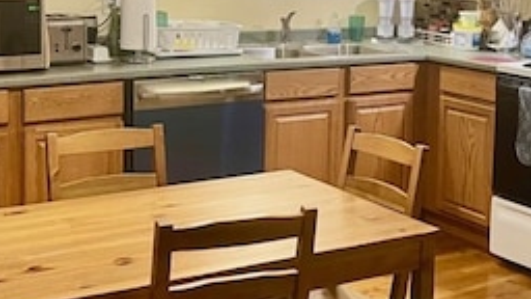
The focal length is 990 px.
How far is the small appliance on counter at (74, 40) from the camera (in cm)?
412.1
